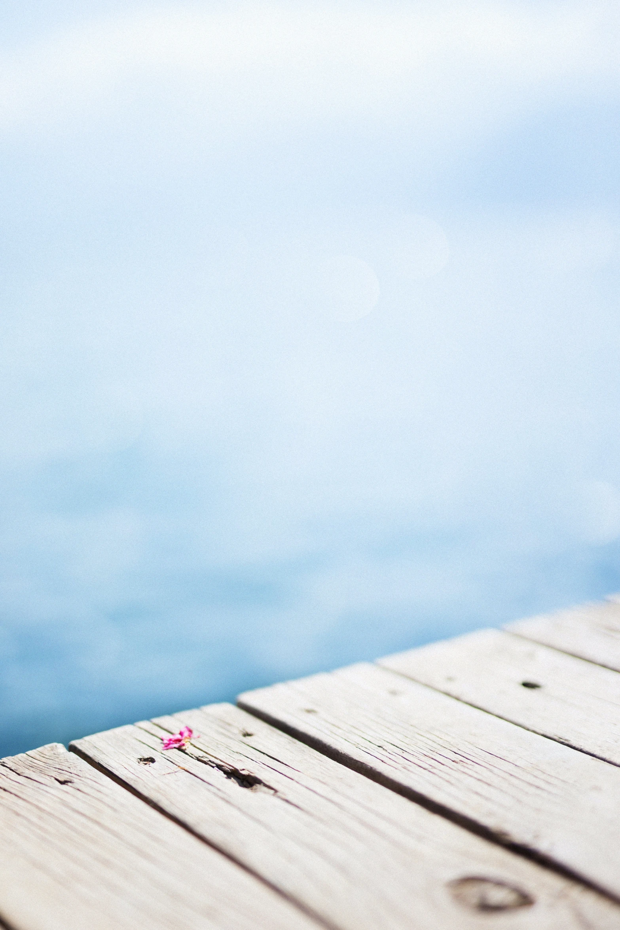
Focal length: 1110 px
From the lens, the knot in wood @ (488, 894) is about 52.6 cm away.
